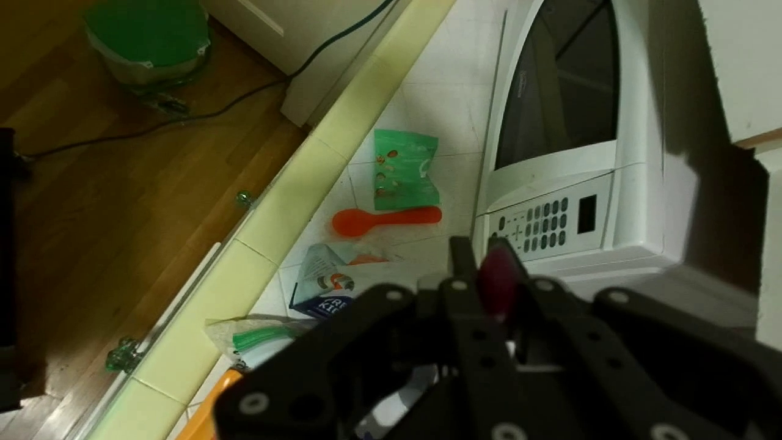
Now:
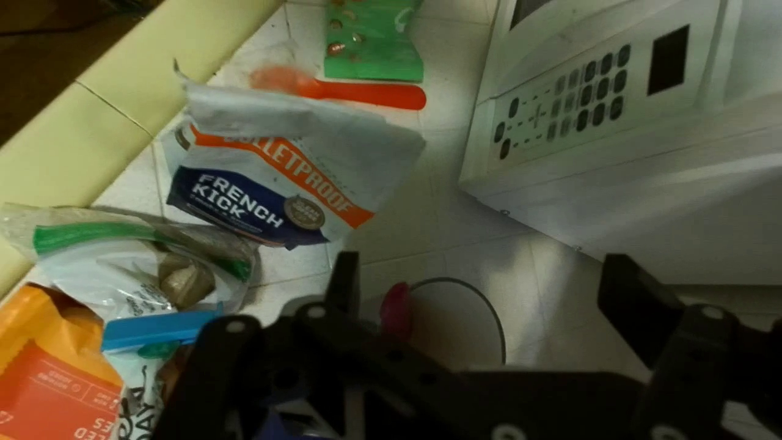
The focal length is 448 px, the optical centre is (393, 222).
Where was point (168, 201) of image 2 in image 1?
[291, 307]
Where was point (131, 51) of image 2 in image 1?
[263, 215]
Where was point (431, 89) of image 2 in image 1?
[444, 206]
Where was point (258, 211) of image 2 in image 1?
hidden
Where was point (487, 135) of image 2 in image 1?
[485, 240]
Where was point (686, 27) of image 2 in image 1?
[595, 196]
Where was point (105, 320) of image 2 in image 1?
hidden
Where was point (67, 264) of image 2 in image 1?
[256, 357]
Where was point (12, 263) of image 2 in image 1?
[211, 355]
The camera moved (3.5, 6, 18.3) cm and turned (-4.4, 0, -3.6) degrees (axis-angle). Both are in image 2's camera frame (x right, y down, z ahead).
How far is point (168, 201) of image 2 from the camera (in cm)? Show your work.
Match in image 1: (291, 307)
Lens distortion: small
With the camera's turn undone = (291, 307) rotated by (4.4, 0, 3.6) degrees = (288, 265)
Disparity in x = 288 - 168 = 120 px
Pixels from centre = 288 - 393 = -105 px
Depth = (focal length × move right - pixels from centre × move ahead) / disparity = (448 × 3.5 - (-105) × 18.3) / 120 = (1568 - (-1921.5)) / 120 = 3489.5 / 120 = 29.1 cm
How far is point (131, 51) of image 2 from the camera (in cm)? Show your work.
Match in image 1: (263, 215)
Lens distortion: small
With the camera's turn undone = (263, 215) rotated by (4.4, 0, 3.6) degrees = (264, 172)
Disparity in x = 264 - 131 = 133 px
Pixels from centre = 264 - 393 = -129 px
Depth = (focal length × move right - pixels from centre × move ahead) / disparity = (448 × 3.5 - (-129) × 18.3) / 133 = (1568 - (-2360.7)) / 133 = 3928.7 / 133 = 29.5 cm
